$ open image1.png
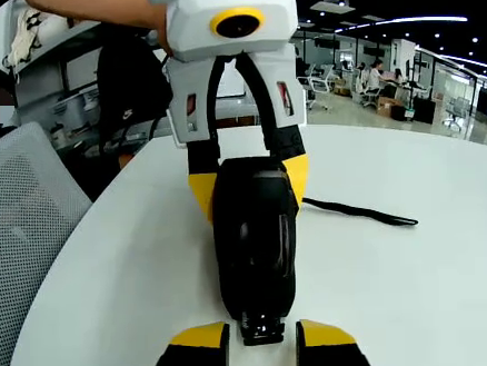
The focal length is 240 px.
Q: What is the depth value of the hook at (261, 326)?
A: 11.4cm from the camera.
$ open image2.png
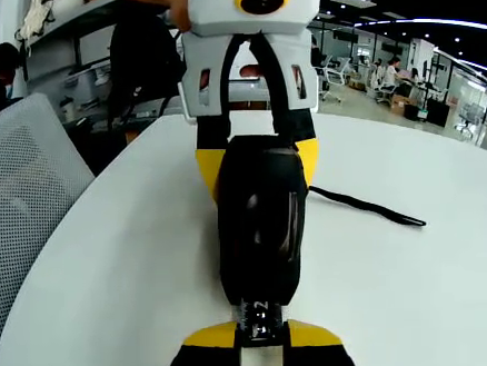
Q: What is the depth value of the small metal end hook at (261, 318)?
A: 11.1cm from the camera.
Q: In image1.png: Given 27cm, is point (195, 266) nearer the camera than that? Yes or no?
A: Yes
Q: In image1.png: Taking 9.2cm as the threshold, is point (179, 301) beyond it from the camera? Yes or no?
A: Yes
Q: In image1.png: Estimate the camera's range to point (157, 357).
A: Its depth is about 11.1cm.
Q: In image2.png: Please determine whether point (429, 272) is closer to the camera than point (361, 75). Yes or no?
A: Yes
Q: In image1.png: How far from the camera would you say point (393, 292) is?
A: That's 13.5cm.
